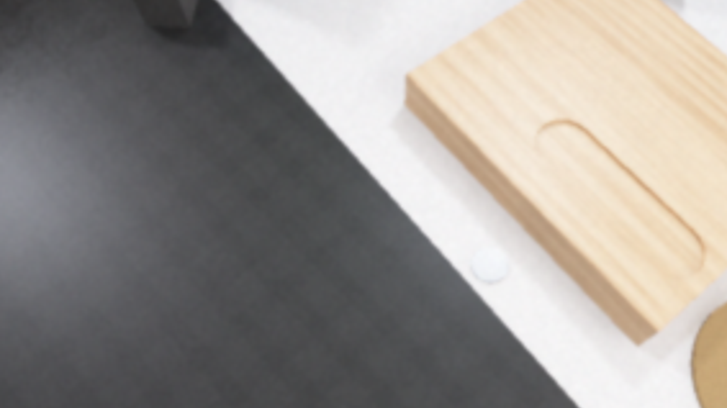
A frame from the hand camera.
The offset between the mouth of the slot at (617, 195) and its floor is 3 mm.
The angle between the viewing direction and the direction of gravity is 27 degrees.
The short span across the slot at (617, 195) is 31 mm.
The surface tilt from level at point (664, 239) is 0 degrees.
